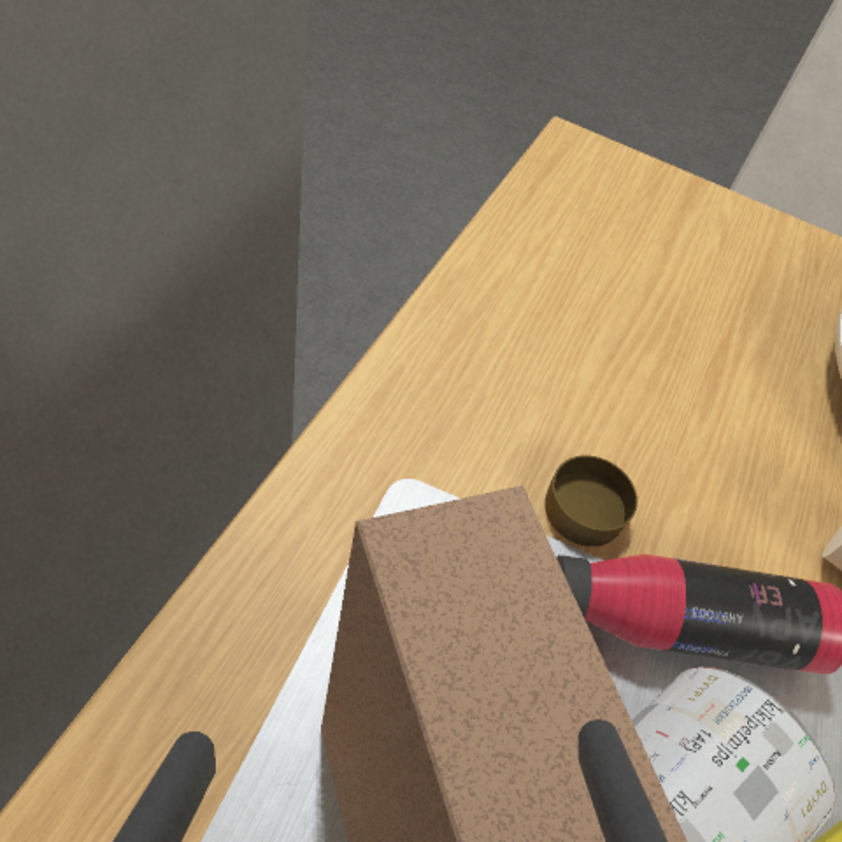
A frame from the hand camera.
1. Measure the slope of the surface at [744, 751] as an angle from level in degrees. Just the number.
7
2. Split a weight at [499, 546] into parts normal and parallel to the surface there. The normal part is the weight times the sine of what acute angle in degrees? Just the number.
90
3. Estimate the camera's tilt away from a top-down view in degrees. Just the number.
38
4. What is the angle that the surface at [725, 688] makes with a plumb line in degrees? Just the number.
51
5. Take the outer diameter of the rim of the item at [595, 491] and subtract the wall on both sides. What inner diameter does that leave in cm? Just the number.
4
